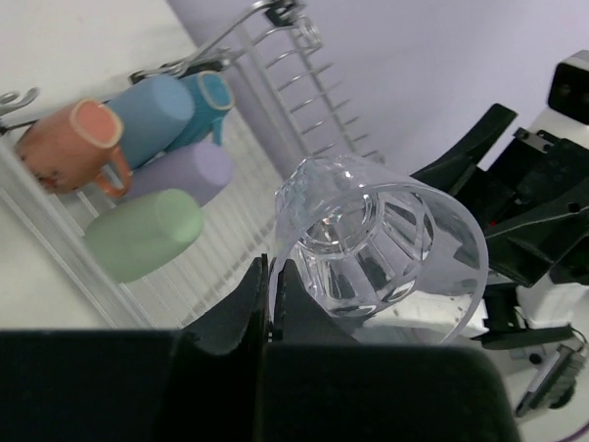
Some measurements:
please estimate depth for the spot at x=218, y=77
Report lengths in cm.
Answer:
46.5
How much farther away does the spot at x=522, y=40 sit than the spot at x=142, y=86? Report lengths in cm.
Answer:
20.8
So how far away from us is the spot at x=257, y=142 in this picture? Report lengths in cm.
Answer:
75.8
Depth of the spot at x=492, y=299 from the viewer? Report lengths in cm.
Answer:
53.0
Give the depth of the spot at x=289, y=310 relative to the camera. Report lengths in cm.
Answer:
9.2
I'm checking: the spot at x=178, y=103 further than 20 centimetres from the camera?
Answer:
Yes.
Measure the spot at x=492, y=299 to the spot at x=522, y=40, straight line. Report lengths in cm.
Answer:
40.0
